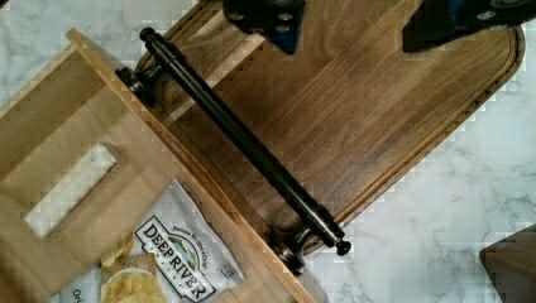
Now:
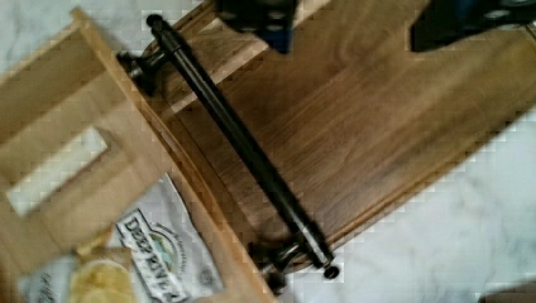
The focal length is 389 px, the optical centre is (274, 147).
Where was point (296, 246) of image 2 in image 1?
[307, 230]
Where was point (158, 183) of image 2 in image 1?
[169, 189]
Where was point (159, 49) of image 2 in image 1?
[156, 62]
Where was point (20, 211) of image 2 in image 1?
[41, 232]
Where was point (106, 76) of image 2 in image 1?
[107, 94]
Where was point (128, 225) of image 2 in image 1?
[147, 232]
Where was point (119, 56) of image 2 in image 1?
[118, 72]
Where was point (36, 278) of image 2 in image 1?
[65, 295]
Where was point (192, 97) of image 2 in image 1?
[190, 103]
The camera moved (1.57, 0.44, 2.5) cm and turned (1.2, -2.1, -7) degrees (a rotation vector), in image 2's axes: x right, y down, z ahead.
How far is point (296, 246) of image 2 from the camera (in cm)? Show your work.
Same point in image 1: (307, 230)
Lens distortion: small
Corrected for the turn = (307, 230) rotated by (-1.2, 2.1, 7) degrees = (311, 243)
Parallax in x = 311 − 296 = 15 px
Pixels from centre = 311 − 274 = 37 px
Depth = (focal length × move right − pixels from centre × move ahead) / parallax = (389 × 1.57 − 37 × 2.5) / 15 = (610.73 − 92.5) / 15 = 518.23 / 15 = 34.5 cm
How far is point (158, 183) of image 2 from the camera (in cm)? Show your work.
Same point in image 1: (169, 189)
Lens distortion: small
Corrected for the turn = (169, 189) rotated by (-1.2, 2.1, 7) degrees = (179, 185)
Parallax in x = 179 − 158 = 21 px
Pixels from centre = 179 − 274 = -95 px
Depth = (focal length × move right − pixels from centre × move ahead) / parallax = (389 × 1.57 − (-95) × 2.5) / 21 = (610.73 − (-237.5)) / 21 = 848.23 / 21 = 40.4 cm
